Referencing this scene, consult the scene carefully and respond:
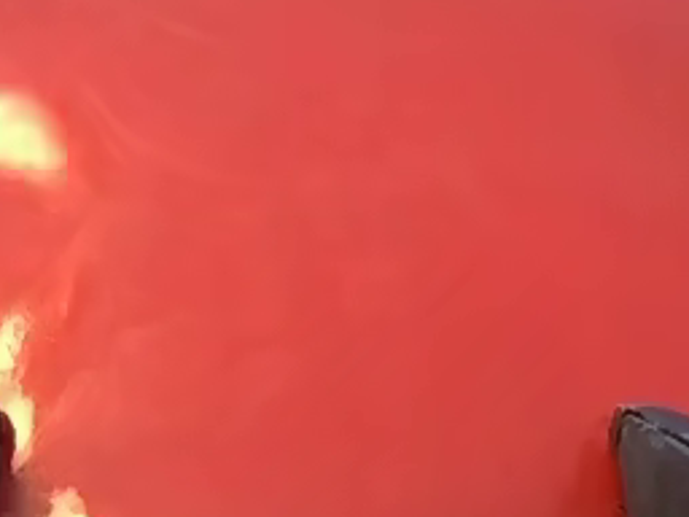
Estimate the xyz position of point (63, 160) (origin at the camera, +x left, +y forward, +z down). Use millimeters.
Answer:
(37, 136, -13)

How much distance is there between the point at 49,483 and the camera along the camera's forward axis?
118 mm

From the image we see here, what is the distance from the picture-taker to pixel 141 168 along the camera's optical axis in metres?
0.138

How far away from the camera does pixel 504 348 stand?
5.45 inches

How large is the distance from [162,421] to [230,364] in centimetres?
1.1

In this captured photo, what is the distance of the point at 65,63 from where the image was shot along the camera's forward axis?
0.468 ft

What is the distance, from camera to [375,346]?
13.4cm

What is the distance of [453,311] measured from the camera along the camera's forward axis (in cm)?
13.9

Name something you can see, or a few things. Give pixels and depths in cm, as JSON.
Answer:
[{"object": "round red ping-pong paddle", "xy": [267, 249], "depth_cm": 13.7}]

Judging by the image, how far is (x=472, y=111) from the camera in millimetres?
154

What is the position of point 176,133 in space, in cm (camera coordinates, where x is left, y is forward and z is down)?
(2.2, 14.2, -1.6)

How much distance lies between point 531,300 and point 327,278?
2.7 cm

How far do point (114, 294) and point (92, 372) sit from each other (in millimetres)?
11

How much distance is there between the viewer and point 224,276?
0.134 m
